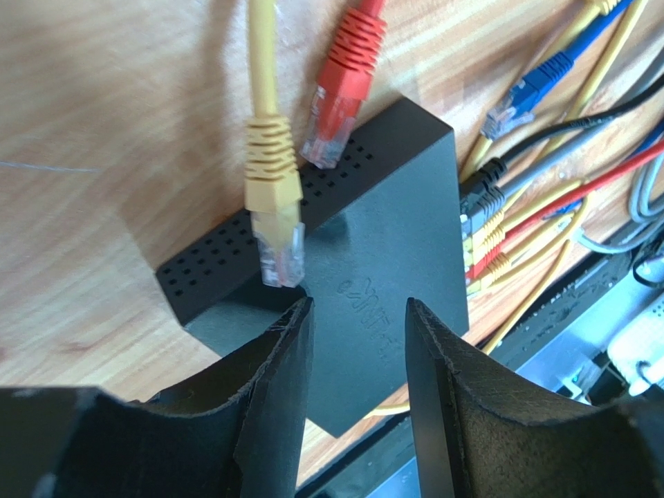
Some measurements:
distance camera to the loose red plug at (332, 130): 0.13 m.
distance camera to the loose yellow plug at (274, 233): 0.11 m.
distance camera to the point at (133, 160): 0.12 m.
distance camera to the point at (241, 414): 0.06 m.
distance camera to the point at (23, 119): 0.10 m.
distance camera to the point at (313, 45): 0.12 m.
